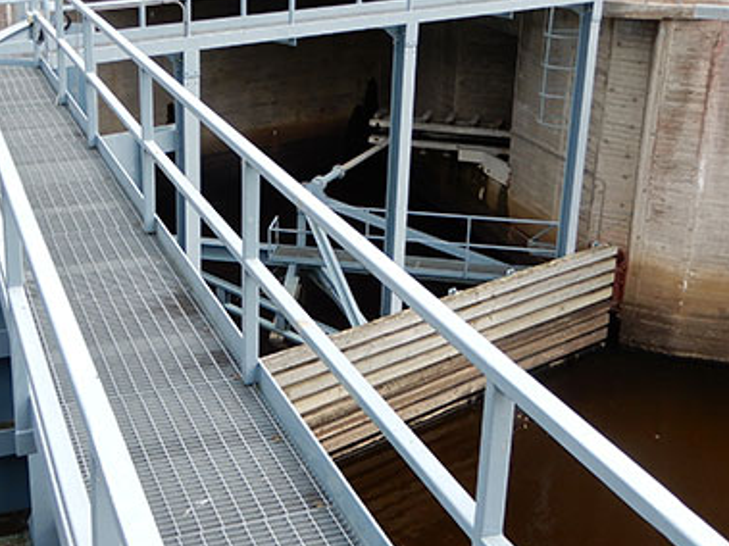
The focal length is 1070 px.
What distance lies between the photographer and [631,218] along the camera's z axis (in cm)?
1478

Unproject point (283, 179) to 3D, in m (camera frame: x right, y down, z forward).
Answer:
(-0.34, -0.39, 4.41)

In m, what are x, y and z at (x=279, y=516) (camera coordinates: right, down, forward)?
(-0.33, 0.93, 4.18)

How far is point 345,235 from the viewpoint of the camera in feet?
13.0

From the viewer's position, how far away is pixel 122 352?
5.19 m

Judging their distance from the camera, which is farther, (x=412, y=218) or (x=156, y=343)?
(x=412, y=218)

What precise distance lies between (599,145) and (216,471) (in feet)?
37.2

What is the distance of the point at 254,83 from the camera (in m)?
19.3

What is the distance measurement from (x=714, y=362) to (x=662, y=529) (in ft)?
42.8

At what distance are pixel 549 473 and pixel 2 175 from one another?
901 cm

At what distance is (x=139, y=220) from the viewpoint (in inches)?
266

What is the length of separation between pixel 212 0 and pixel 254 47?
45.2 inches

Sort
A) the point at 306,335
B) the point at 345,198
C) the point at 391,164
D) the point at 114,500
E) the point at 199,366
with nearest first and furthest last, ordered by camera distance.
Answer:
1. the point at 114,500
2. the point at 306,335
3. the point at 199,366
4. the point at 391,164
5. the point at 345,198

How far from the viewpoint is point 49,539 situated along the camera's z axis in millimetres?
6167

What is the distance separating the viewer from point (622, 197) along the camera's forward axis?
14796 mm

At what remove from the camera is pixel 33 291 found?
547cm

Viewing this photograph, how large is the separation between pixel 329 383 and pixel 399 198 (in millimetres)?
2681

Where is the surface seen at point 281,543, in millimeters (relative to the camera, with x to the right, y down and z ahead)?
(-313, 1002, 4046)

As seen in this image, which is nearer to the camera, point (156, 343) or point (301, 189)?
point (301, 189)

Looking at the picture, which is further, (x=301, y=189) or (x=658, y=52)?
(x=658, y=52)

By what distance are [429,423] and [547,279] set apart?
2489mm

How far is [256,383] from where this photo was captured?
5.05m

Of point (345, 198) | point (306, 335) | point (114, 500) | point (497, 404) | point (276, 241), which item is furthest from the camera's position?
point (345, 198)
